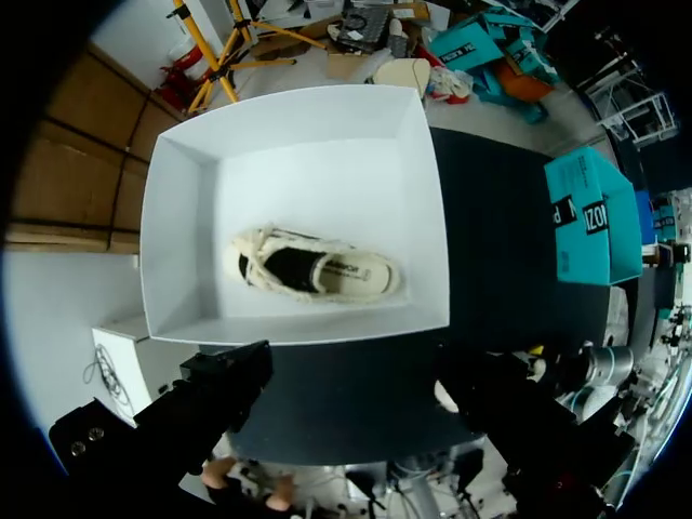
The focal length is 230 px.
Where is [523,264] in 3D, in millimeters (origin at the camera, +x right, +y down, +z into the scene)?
(343, -8, 376)

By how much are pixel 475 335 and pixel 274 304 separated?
360 millimetres

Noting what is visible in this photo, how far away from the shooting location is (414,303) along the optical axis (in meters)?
0.339

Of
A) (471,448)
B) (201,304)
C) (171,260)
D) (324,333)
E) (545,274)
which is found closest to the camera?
(324,333)

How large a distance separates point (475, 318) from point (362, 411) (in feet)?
0.875

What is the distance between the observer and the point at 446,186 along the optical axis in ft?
1.196

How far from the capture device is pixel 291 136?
319 millimetres

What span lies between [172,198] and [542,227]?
717 mm

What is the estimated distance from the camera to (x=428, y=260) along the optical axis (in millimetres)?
268

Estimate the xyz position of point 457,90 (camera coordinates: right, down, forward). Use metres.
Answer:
(0.647, -1.134, 1.015)

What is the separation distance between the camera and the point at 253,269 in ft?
0.895

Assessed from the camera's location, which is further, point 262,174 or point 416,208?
point 262,174

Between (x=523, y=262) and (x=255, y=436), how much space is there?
66.4cm

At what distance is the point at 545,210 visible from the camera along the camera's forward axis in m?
0.381

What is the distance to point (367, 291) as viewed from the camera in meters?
0.325

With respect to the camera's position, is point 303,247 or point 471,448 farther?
point 471,448

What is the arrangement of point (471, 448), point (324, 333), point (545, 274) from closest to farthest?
point (324, 333) < point (545, 274) < point (471, 448)

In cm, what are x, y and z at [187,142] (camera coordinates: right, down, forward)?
(-27.0, -20.2, 24.8)

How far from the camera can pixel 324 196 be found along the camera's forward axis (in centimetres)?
35.0

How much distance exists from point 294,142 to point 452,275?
1.161ft

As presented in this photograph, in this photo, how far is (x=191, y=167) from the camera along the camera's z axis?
0.304 meters

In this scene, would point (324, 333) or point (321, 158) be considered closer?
point (324, 333)

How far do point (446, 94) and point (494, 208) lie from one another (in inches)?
48.07
